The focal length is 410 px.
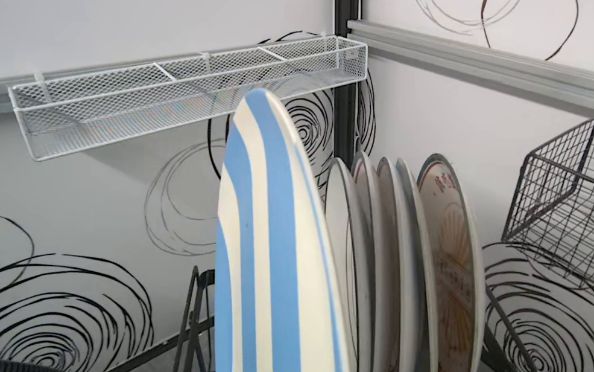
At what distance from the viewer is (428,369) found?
23.8 centimetres

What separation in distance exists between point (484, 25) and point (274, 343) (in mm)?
509

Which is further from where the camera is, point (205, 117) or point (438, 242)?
point (205, 117)

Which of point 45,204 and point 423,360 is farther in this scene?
point 45,204

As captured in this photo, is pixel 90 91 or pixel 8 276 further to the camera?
pixel 8 276

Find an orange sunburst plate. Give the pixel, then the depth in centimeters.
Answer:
[453,268], 25.3 centimeters

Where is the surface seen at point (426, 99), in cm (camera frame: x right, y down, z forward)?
(21.0, -13.0, 63.0)

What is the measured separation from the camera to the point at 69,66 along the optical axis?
50.8cm

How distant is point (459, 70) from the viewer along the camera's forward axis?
0.514 meters

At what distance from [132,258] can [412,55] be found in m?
0.505

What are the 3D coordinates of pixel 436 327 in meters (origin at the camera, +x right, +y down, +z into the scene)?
(0.085, 0.080, 0.235)

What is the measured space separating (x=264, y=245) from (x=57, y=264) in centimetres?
53.2

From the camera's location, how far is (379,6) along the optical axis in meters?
0.658

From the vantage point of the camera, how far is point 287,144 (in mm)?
139

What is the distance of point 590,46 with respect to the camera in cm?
40.7

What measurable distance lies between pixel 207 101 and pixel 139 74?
83mm

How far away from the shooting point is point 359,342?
23.7 cm

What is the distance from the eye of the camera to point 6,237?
0.546m
